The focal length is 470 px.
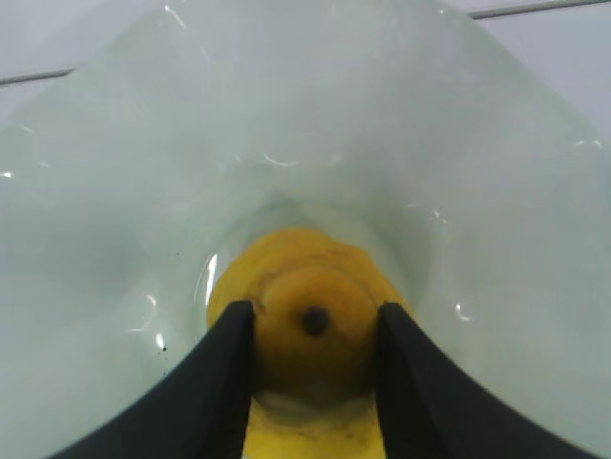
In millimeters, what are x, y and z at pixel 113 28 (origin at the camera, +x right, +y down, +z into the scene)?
(-79, -76, 195)

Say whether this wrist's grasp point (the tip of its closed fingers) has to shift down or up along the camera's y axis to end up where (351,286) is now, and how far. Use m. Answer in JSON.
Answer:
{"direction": "up", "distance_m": 0.018}

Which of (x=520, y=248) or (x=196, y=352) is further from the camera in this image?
(x=520, y=248)

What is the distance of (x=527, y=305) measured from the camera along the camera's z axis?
20.1 cm

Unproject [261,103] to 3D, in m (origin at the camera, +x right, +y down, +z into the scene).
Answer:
(-0.018, -0.044, 0.187)

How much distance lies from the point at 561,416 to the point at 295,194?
0.15m

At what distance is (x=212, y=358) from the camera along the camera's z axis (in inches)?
3.54

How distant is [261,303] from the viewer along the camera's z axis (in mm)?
112

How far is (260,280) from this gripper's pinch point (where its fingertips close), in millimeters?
24

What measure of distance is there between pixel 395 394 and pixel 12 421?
16.3 cm

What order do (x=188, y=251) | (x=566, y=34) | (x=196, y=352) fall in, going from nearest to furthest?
(x=196, y=352), (x=188, y=251), (x=566, y=34)

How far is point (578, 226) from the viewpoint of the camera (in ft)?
0.68

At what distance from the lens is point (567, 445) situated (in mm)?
64

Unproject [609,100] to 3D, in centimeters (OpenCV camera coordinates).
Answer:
(13.5, -5.0, 21.1)

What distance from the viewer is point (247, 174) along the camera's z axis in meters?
0.19

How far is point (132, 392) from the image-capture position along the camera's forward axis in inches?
7.21

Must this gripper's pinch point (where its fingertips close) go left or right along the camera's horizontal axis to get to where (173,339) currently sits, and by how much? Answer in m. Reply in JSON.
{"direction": "left", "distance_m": 0.055}

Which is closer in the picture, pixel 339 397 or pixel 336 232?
pixel 339 397

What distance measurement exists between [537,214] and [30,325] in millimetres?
210

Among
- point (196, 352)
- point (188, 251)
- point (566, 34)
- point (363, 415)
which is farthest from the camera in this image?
point (566, 34)

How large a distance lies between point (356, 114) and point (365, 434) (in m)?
0.12

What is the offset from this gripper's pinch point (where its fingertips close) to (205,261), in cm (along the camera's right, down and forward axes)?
(-4.3, -1.6, 7.0)

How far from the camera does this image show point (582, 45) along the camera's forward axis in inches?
8.32

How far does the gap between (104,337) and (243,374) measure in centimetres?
9.9

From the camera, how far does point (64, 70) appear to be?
192 millimetres

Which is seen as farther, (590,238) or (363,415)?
(590,238)

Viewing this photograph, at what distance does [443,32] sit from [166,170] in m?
0.13
